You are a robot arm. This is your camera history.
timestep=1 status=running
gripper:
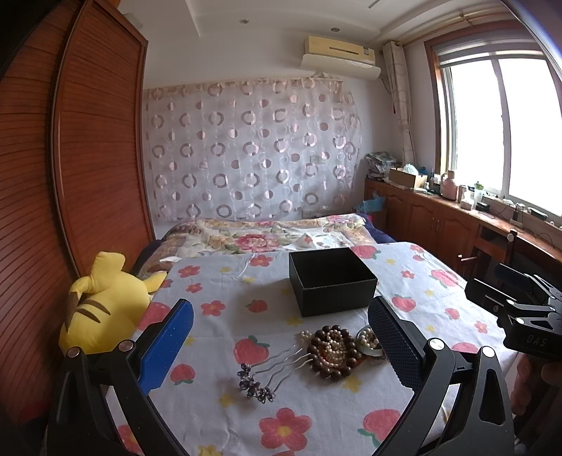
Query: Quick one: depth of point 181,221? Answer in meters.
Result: About 2.15 m
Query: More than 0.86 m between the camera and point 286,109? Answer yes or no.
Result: Yes
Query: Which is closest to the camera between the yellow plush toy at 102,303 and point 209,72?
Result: The yellow plush toy at 102,303
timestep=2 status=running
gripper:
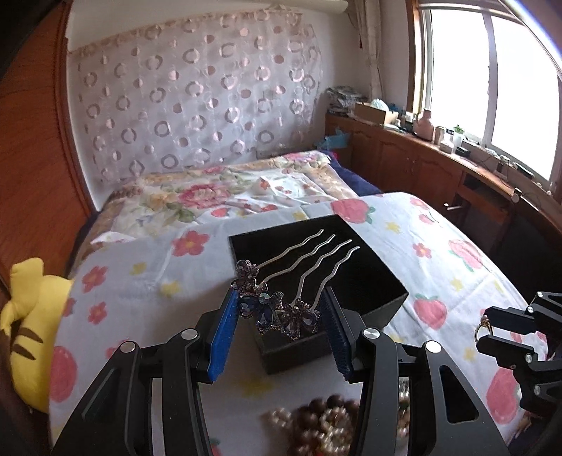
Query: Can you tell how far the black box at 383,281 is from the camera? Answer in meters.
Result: About 0.18 m
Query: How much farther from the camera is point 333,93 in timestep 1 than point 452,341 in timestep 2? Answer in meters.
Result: 1.72 m
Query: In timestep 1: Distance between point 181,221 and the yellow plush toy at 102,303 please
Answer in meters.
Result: About 1.84 m
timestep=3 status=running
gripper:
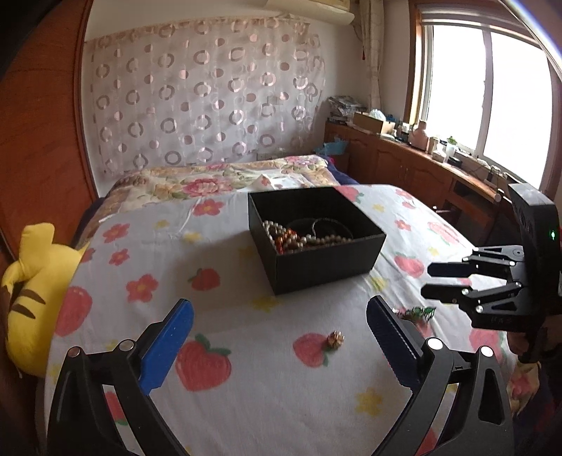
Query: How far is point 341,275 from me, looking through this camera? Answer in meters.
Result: About 0.23 m
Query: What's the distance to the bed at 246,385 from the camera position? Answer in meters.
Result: About 0.14 m
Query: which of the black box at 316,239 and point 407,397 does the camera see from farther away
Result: The black box at 316,239
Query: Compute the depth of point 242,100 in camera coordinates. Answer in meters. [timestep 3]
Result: About 1.67 m
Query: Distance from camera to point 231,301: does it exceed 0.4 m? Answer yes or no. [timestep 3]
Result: No
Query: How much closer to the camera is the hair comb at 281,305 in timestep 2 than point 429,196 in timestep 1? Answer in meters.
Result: 1.31 m
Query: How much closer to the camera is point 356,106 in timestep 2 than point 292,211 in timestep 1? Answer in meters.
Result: 0.77 m
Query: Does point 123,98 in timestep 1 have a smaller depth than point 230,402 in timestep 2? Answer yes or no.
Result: No
